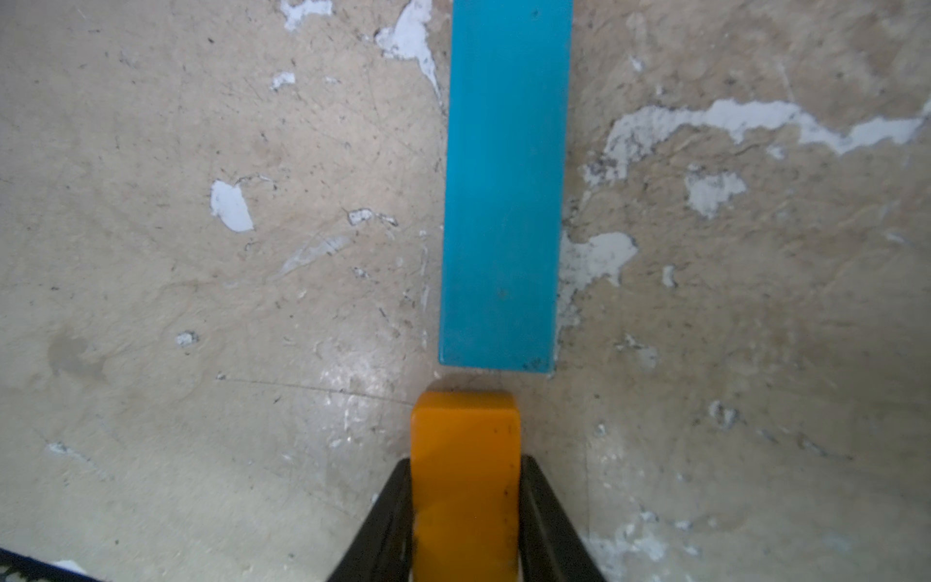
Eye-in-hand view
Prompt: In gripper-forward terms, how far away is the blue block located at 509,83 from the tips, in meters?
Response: The remaining forward travel before the fingers are even with the blue block located at 509,83 is 0.030 meters.

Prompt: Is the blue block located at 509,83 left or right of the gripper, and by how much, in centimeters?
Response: Taken left-right from the claw, the blue block located at 509,83 is located 1.1 centimeters to the right.

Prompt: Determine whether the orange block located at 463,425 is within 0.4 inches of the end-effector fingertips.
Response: no

